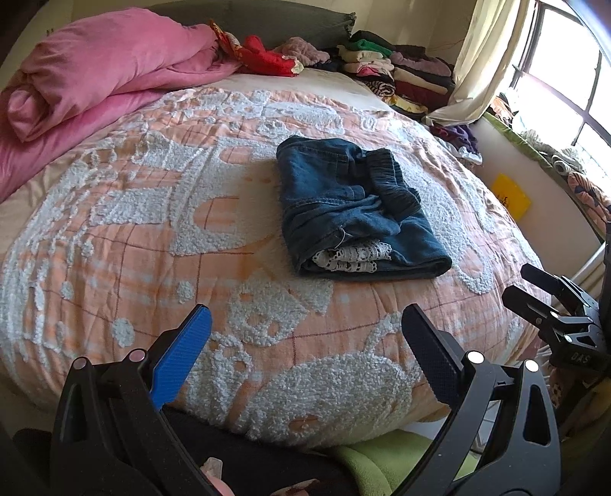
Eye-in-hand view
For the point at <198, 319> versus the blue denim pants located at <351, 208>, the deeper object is the blue denim pants located at <351, 208>.
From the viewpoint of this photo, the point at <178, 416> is 5.1 inches away.
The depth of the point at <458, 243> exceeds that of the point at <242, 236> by 2.8 inches.
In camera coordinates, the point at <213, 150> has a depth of 12.0 inches.
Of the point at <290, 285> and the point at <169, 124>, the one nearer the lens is the point at <290, 285>.
